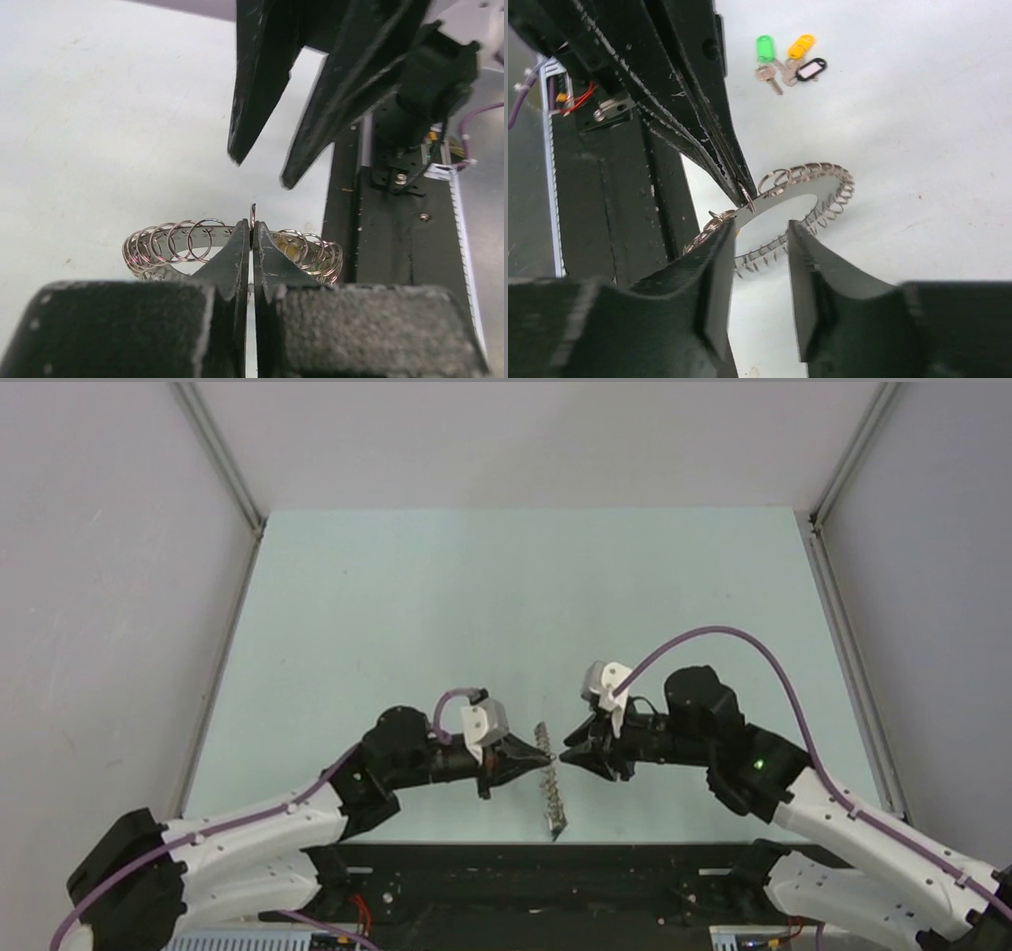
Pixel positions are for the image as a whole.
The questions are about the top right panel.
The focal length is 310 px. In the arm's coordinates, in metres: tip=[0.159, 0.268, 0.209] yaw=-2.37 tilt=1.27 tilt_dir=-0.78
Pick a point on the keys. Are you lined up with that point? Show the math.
Keys: at (782, 67)
Going straight down, the gripper lands at: (776, 274)
Offset right in the image ≈ 0.013 m
Offset up in the image ≈ 0.269 m
Image right, in the arm's axes = (cos(yaw), sin(yaw)) = (cos(-2.37), sin(-2.37)) = (-0.717, -0.697)
Image up, in the arm's axes = (-sin(yaw), cos(yaw)) = (0.697, -0.717)
Move = offset right · image right + offset up · image up = 0.013 · (-0.717, -0.697) + 0.269 · (0.697, -0.717) = (0.178, -0.202) m
New position = tip + move = (0.159, 0.268) + (0.178, -0.202) = (0.337, 0.066) m
Distance to move = √(0.178² + (-0.202)²) = 0.269 m
Lined up (within 0.02 m)? 0.269 ≥ 0.02, so no
